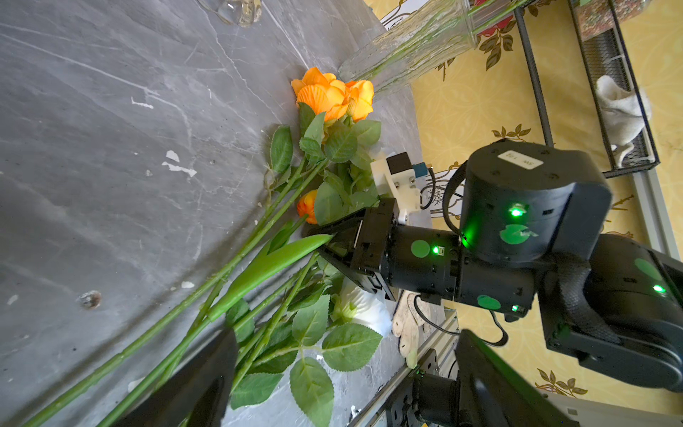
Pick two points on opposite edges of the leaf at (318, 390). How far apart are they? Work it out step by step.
Actual span ≈ 3.2 cm
Edges: (296, 402), (332, 383)
Apparent span = sqrt((332 - 296)^2 + (402 - 383)^2) = 41 px
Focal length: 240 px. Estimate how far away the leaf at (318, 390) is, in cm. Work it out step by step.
Depth = focal length * actual span / apparent span = 240 * 3.2 / 41 = 18.7 cm
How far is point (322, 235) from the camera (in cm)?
22.2
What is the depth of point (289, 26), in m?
0.33
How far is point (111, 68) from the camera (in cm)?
16.8
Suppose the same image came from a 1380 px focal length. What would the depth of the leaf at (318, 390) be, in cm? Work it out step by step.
Depth = focal length * actual span / apparent span = 1380 * 3.2 / 41 = 107.7 cm
